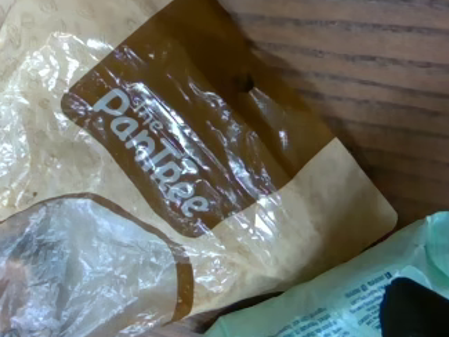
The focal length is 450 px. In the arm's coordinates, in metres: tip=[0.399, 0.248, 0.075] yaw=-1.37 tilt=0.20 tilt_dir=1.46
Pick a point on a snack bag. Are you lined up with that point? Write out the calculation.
Snack bag: at (120, 189)
Going straight down, the gripper lands at: (201, 175)
Offset right in the picture ≈ -0.028 m
Offset up in the picture ≈ -0.009 m
Picture right, in the arm's axes = (cos(yaw), sin(yaw)) = (cos(-1.37), sin(-1.37)) = (0.199, -0.980)
Picture up, in the arm's axes = (-sin(yaw), cos(yaw)) = (0.980, 0.199)
Move = offset right · picture right + offset up · picture up = -0.028 · (0.199, -0.980) + (-0.009) · (0.980, 0.199) = (-0.014, 0.026) m
Target = tip + move = (0.399, 0.248) + (-0.014, 0.026) = (0.385, 0.274) m
Distance to move = √((-0.014)² + 0.026²) = 0.030 m
Lined up (within 0.02 m)? 0.030 ≥ 0.02, so no
